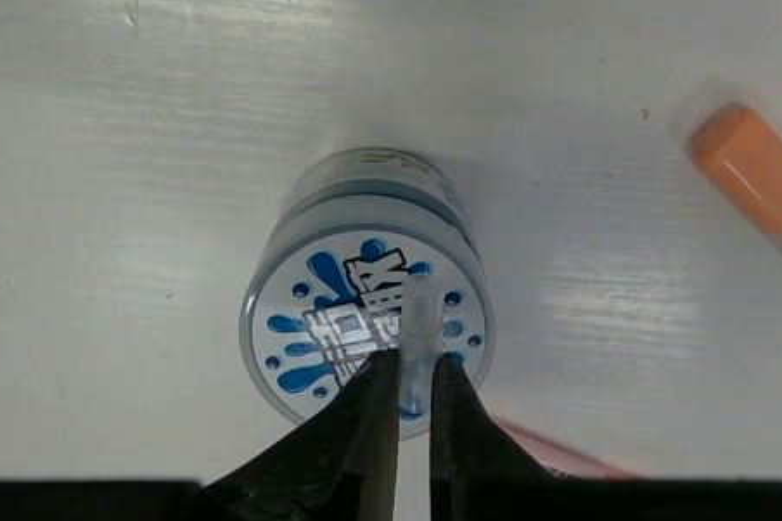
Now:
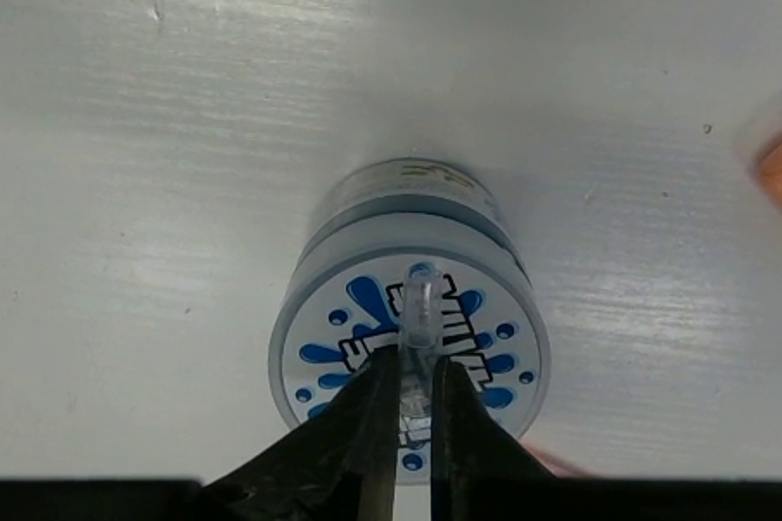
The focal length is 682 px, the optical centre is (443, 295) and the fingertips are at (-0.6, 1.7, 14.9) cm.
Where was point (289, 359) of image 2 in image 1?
[258, 330]
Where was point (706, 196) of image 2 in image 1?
[648, 176]
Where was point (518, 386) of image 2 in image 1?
[467, 350]
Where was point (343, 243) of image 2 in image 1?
[304, 222]
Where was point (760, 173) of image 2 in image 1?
[694, 153]
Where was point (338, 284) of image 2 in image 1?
[299, 259]
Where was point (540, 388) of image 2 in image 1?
[487, 351]
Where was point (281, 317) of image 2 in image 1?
[249, 291]
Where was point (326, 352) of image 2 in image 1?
[291, 322]
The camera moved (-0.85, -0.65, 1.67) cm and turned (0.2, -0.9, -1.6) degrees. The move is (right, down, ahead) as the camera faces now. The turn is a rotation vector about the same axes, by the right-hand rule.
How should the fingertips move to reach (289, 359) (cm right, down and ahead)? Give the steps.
Match in image 1: (258, 330)
Lens distortion: small
Without the rotation = (258, 330) rotated by (-0.2, 0.9, 1.6) degrees = (268, 327)
Disparity in y = 327 − 359 = -32 px
Pixels from centre = 327 − 295 = 32 px
Depth = (focal length × move down − pixels from centre × move ahead) ÷ disparity = (682 × (-0.65) − 32 × 1.67) ÷ (-32) = (-443.3 − 53.44) ÷ (-32) = -496.74 ÷ (-32) = 15.5 cm
Right of the camera = (x − centre x) × depth ÷ focal length = (289 − 443) × 15.5 ÷ 682 = -3.5 cm
Down from the camera = (y − centre y) × depth ÷ focal length = (359 − 295) × 15.5 ÷ 682 = 1.5 cm
From the fingertips = (right, down, depth) − fingertips = (-3.5, 1.5, 15.5) − (-0.6, 1.7, 14.9) = (-2.9, -0.2, 0.6) cm
Between the fingers? maybe
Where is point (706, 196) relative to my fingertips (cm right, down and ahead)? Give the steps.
Match in image 1: (648, 176)
Lens distortion: small
Without the rotation = (648, 176) rotated by (-0.2, 0.9, 1.6) degrees = (663, 184)
Disparity in x = 663 − 706 = -43 px
Pixels from centre = 663 − 443 = 220 px
Depth = (focal length × move right − pixels from centre × move ahead) ÷ disparity = (682 × (-0.85) − 220 × 1.67) ÷ (-43) = (-579.7 − 367.4) ÷ (-43) = -947.1 ÷ (-43) = 22.0 cm
Right of the camera = (x − centre x) × depth ÷ focal length = (706 − 443) × 22.0 ÷ 682 = 8.5 cm
Down from the camera = (y − centre y) × depth ÷ focal length = (196 − 295) × 22.0 ÷ 682 = -3.2 cm
From the fingertips = (right, down, depth) − fingertips = (8.5, -3.2, 22.0) − (-0.6, 1.7, 14.9) = (9.1, -4.9, 7.1) cm
Between the fingers? no
